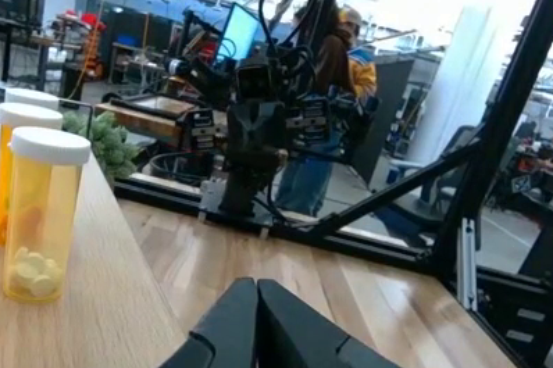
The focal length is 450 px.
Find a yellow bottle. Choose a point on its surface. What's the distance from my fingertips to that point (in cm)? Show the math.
Where the fingertips would meet: pixel (262, 301), depth ≈ 11.0 cm
Yellow bottle: pixel (53, 152), depth ≈ 16.0 cm
Ahead = object depth - fingertip depth = 16.0 - 11.0 = 5.0 cm
Right of the fingertips ≈ -7.0 cm
Down from the fingertips ≈ -4.4 cm
Total distance = sqrt(ahead^2 + right^2 + down^2) = sqrt(5.0^2 + (-7.0)^2 + (-4.4)^2) = 9.7 cm
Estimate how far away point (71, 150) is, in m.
0.163
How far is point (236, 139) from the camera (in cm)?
66.6
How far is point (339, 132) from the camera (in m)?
0.620
